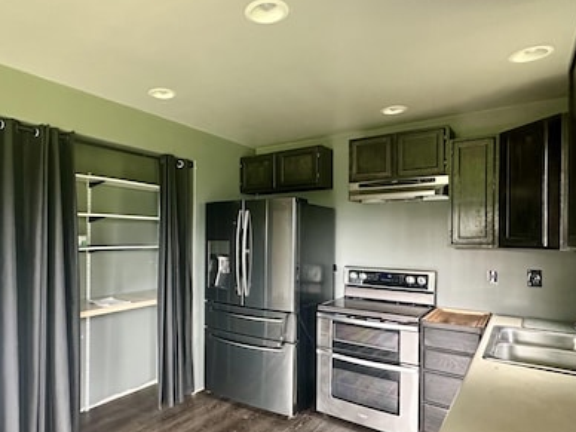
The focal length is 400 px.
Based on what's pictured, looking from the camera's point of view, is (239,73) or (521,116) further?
(521,116)

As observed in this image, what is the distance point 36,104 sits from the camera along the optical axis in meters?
2.32

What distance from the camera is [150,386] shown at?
3584 millimetres

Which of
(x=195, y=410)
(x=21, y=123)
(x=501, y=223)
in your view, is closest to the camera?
(x=21, y=123)

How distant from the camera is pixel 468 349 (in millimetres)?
2874

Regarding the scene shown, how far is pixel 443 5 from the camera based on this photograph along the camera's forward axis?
6.14 ft

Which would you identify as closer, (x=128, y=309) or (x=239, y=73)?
(x=239, y=73)

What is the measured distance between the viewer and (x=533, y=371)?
6.25ft

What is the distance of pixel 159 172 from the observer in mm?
3292

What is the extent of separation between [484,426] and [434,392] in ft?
5.79

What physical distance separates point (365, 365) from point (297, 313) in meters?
0.65

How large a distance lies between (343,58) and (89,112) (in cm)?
174

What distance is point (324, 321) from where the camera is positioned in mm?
3346

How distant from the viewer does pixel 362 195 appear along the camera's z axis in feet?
11.6

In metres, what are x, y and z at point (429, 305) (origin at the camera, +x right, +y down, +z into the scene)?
(1.16, 0.77, 3.56)

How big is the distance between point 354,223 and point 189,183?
63.5 inches

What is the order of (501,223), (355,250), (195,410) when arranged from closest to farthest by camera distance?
(501,223) → (195,410) → (355,250)

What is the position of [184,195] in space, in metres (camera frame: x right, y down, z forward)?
(-0.94, -0.18, 3.46)

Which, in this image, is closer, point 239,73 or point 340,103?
point 239,73

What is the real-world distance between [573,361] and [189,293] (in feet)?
8.56

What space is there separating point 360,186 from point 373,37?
1.60 metres

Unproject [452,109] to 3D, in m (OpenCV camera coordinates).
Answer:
(1.24, -0.82, 3.41)

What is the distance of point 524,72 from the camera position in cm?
271
